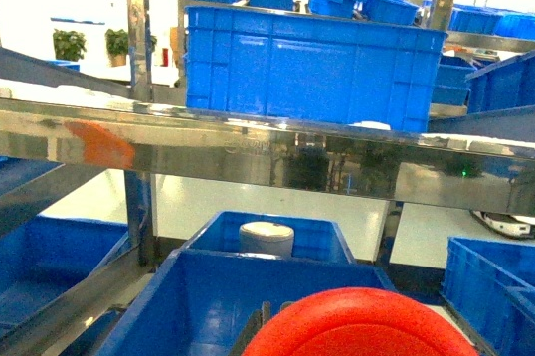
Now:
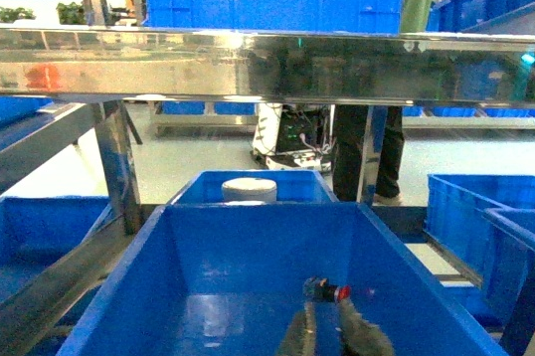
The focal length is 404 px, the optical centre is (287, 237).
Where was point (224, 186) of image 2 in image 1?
[241, 229]
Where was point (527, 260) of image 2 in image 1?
out of view
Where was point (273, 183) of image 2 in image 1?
[291, 230]
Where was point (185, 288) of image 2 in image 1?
[190, 335]
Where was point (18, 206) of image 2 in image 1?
[39, 225]
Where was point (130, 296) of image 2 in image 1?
[133, 351]
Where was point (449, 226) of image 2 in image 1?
[466, 293]
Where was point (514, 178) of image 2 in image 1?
out of view
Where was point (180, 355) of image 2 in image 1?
out of view
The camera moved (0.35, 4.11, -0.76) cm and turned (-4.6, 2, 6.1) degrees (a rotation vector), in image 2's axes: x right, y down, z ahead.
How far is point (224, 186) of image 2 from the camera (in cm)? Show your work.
Match in image 1: (241, 229)
Lens distortion: small
With the camera's turn undone = (241, 229) rotated by (4.6, -2, -6.1) degrees = (224, 202)
Disparity in y = 202 - 186 = 16 px
Pixels from centre = 202 - 237 = -35 px
Depth = (focal length * move down - pixels from centre * move ahead) / disparity = (404 * 4.11 - (-35) * (-0.76)) / 16 = (1660.44 - 26.6) / 16 = 1633.84 / 16 = 102.1 cm
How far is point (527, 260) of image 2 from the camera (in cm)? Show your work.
Match in image 1: out of view, so can't triangulate
Depth by eye ~ 59.3 cm
